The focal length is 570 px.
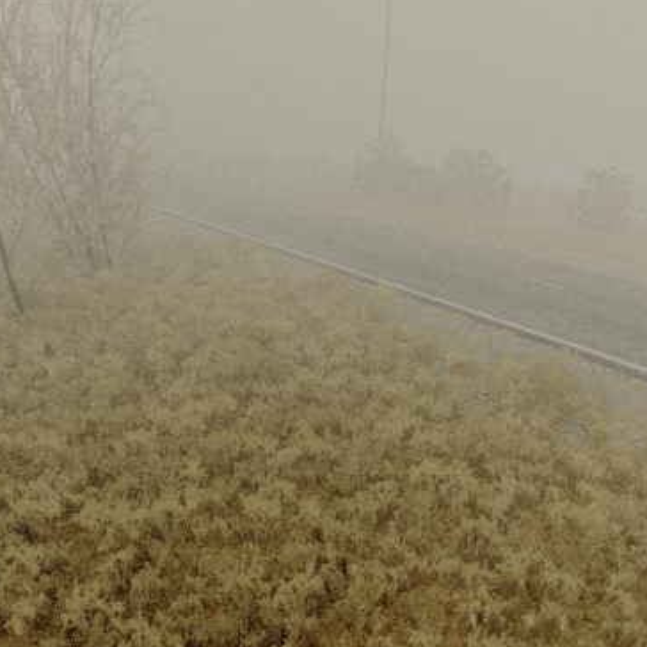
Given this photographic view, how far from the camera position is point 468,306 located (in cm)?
1502

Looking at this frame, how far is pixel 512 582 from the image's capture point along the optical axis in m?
5.87

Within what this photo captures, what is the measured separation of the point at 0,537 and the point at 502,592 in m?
5.72

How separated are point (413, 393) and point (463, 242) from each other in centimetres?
1434

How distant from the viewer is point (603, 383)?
10776mm

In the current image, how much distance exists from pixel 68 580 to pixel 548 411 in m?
7.66

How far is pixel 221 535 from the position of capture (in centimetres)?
699

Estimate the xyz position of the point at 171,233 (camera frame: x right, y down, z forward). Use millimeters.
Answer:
(-5721, -3315, 23180)

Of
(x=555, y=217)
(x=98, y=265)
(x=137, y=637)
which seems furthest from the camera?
(x=555, y=217)

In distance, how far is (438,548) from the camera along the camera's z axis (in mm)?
6355

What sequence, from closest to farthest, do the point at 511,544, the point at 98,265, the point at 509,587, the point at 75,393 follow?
the point at 509,587
the point at 511,544
the point at 75,393
the point at 98,265

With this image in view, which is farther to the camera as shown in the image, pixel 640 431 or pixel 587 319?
pixel 587 319

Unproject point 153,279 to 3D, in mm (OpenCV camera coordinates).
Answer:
(-4960, -1193, 17812)

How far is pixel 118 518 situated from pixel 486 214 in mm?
27960

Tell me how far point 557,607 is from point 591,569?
899 millimetres

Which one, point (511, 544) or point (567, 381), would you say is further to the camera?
point (567, 381)

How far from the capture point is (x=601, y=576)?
6.15 metres

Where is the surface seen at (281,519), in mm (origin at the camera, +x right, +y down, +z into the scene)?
(-532, 2592, 7298)

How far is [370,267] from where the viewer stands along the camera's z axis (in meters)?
18.9

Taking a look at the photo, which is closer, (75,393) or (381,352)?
(75,393)

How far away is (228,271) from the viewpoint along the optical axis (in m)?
19.1

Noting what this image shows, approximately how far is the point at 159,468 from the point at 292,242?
15689 millimetres

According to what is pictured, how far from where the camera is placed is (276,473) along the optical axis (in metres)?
8.37
